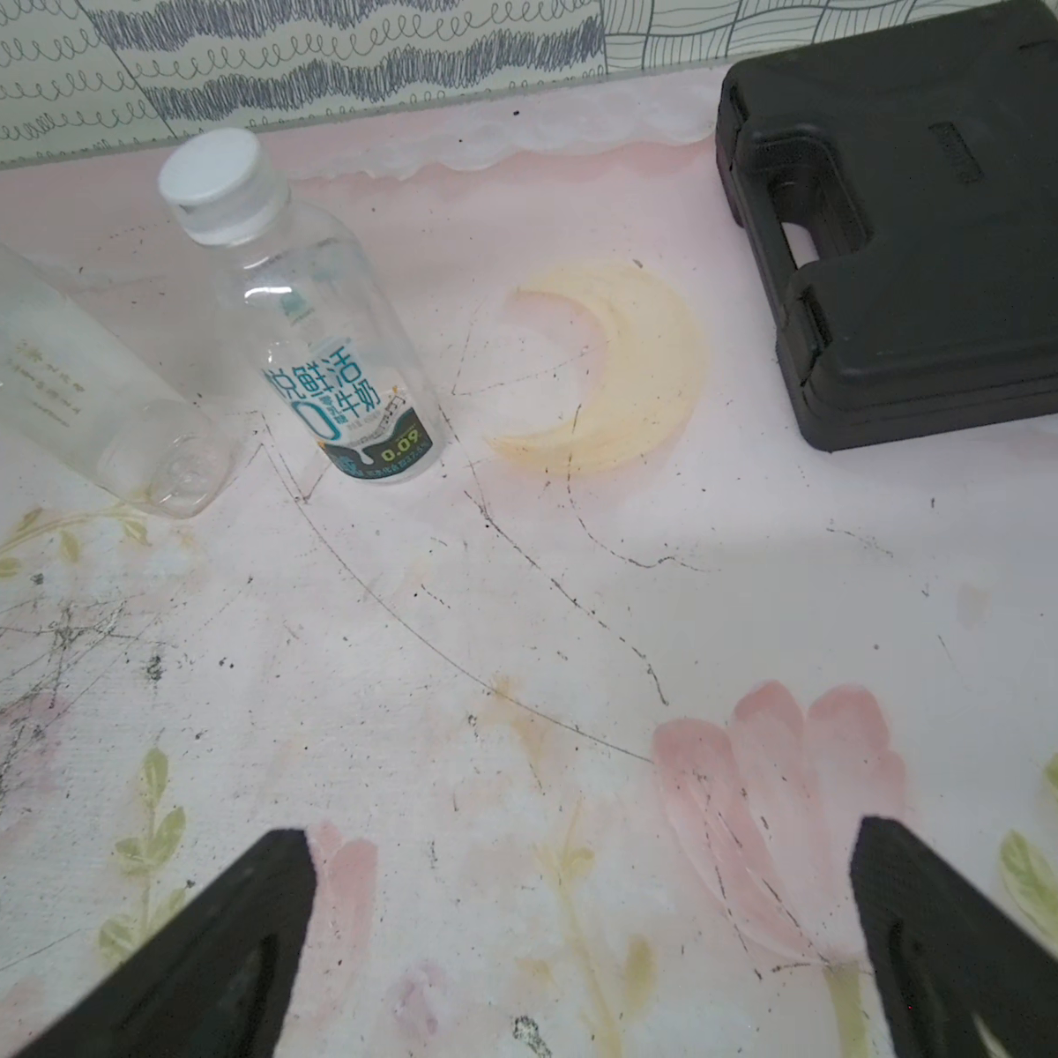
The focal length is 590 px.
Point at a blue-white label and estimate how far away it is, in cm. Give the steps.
Position in the image: (346, 404)
Endpoints: (317, 436), (394, 374)
Size in pixels = sqrt((394 - 317)^2 + (436 - 374)^2) = 99 px
True size ≈ 4.6 cm
Depth = focal length * true size / size in pixels = 590 * 4.6 / 99 = 27.4 cm
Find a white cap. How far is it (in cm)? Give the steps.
Position in the image: (209, 166)
Endpoints: (194, 137), (254, 240)
Size in pixels = sqrt((254 - 194)^2 + (240 - 137)^2) = 119 px
True size ≈ 4.4 cm
Depth = focal length * true size / size in pixels = 590 * 4.4 / 119 = 21.8 cm
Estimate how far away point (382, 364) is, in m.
0.28
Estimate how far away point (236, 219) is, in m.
0.21
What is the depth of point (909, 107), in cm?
31.8
